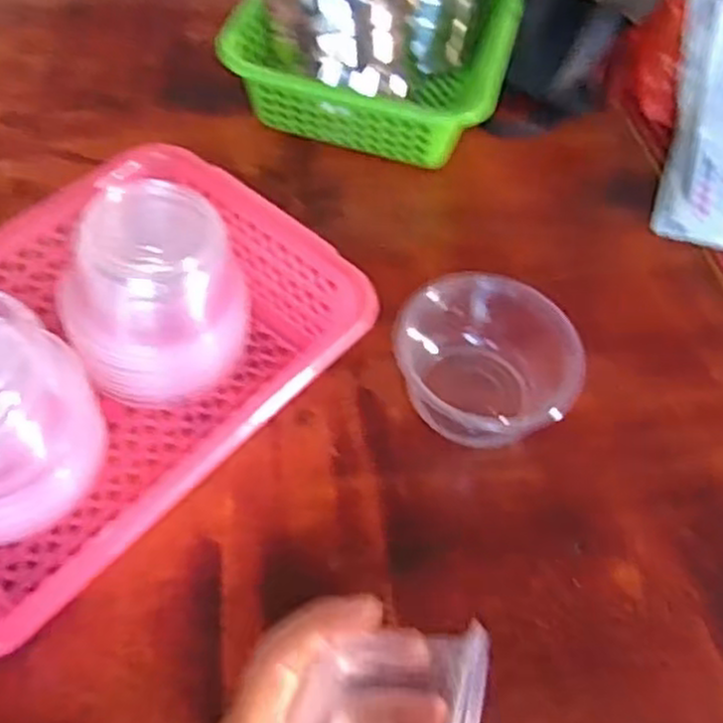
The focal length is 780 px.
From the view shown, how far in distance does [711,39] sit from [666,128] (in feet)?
0.290

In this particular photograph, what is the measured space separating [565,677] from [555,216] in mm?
355

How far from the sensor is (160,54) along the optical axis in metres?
0.715

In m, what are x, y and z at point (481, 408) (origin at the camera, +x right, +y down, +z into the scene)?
(0.082, 0.032, 0.537)

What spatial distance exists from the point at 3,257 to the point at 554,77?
0.462 m

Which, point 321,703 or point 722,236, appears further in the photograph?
point 722,236

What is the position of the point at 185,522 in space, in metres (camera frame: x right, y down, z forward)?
(-0.105, 0.095, 0.465)

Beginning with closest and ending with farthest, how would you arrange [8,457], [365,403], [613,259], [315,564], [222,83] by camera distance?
[8,457]
[315,564]
[365,403]
[613,259]
[222,83]

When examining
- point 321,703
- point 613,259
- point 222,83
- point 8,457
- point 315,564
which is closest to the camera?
point 321,703

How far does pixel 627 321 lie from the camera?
56.2 centimetres

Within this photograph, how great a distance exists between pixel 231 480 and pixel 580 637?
0.733 ft

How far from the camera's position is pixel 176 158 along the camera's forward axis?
52.3 cm

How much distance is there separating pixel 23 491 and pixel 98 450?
0.184 ft

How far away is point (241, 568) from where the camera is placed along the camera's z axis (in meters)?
0.457

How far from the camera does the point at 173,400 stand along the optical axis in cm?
51.3

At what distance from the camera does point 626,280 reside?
59.1 cm

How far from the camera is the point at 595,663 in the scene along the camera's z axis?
44.4 cm

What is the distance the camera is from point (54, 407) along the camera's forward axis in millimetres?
431

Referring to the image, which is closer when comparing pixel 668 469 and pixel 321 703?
pixel 321 703

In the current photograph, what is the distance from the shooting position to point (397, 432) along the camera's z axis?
20.01 inches

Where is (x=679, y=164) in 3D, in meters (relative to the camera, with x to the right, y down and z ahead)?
(0.268, -0.167, 0.655)

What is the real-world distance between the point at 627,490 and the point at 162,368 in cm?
30.9

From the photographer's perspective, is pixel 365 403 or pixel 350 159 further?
pixel 350 159
